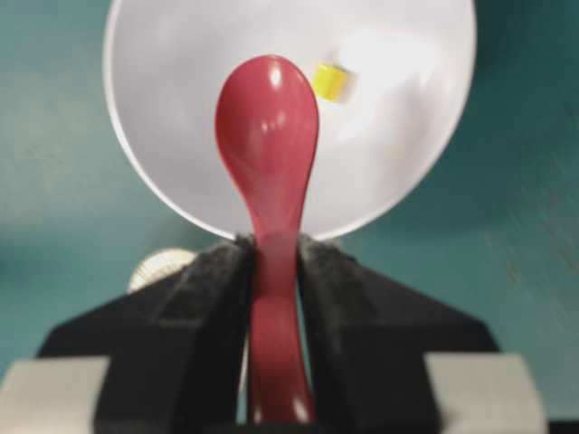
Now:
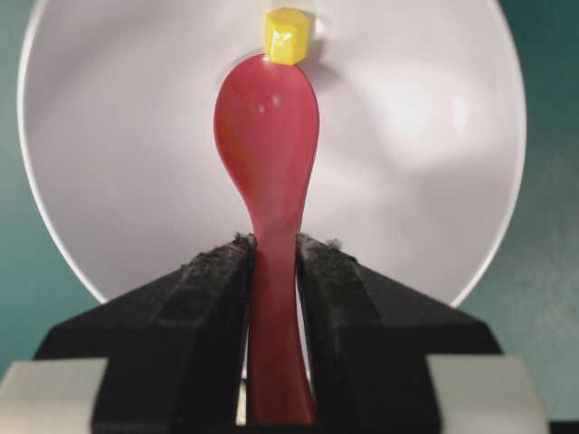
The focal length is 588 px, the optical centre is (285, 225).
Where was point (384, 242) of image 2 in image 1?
[370, 150]
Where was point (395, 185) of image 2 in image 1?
[387, 104]
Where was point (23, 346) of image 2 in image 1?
[59, 223]
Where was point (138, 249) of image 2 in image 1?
[166, 115]
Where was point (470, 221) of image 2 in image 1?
[435, 115]
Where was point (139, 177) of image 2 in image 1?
[180, 64]
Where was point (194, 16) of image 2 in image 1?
out of view
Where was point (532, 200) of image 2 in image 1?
[506, 137]
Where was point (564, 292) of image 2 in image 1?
[528, 229]
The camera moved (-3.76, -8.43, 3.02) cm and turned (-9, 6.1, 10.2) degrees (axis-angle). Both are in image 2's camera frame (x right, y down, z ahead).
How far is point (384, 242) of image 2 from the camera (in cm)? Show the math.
In image 1: (370, 150)
Lens distortion: small
Corrected for the turn = (370, 150) rotated by (9, -6.1, -10.2) degrees = (286, 46)
Disparity in y = 46 - 242 = -196 px
Pixels from centre = 46 - 225 = -179 px
Depth = (focal length × move down - pixels from centre × move ahead) / disparity = (588 × (-8.43) - (-179) × 3.02) / (-196) = (-4956.84 - (-540.58)) / (-196) = -4416.26 / (-196) = 22.5 cm
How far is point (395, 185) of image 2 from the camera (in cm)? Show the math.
In image 1: (387, 104)
Lens distortion: small
Corrected for the turn = (387, 104) rotated by (9, -6.1, -10.2) degrees = (295, -5)
Disparity in y = -5 - 185 = -190 px
Pixels from centre = -5 - 225 = -230 px
Depth = (focal length × move down - pixels from centre × move ahead) / disparity = (588 × (-8.43) - (-230) × 3.02) / (-190) = (-4956.84 - (-694.6)) / (-190) = -4262.24 / (-190) = 22.4 cm
